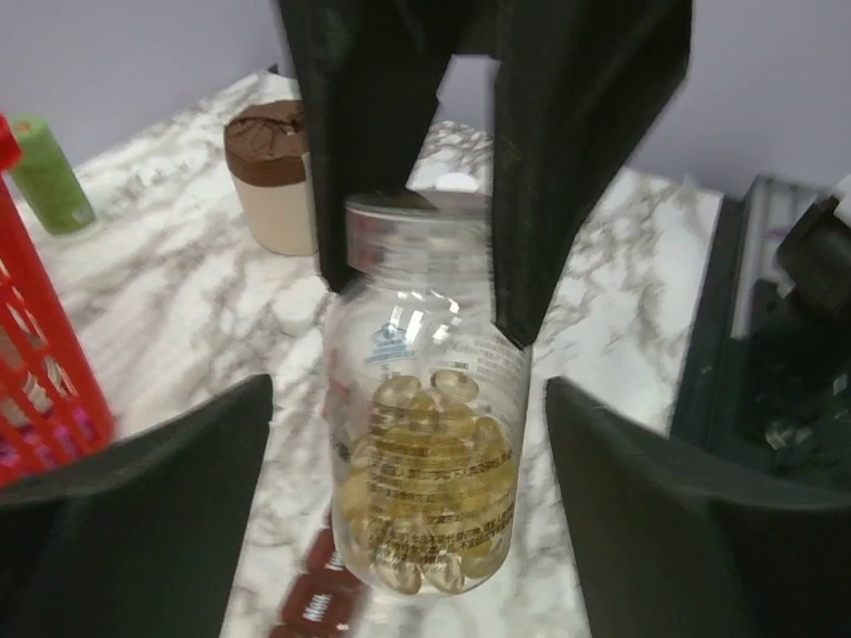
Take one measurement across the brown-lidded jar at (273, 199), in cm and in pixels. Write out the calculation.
Physical size ≈ 13.9 cm
Opposite edges: (259, 105), (281, 252)
Size in the image = sqrt((281 - 259)^2 + (252 - 105)^2) = 149 px
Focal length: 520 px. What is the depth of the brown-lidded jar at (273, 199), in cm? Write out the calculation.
Depth = focal length * physical size / size in the image = 520 * 13.9 / 149 = 48.5 cm
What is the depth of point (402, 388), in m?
0.110
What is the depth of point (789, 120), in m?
0.588
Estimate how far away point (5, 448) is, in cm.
29.0
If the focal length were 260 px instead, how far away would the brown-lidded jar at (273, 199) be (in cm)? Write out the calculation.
Depth = focal length * physical size / size in the image = 260 * 13.9 / 149 = 24.3 cm
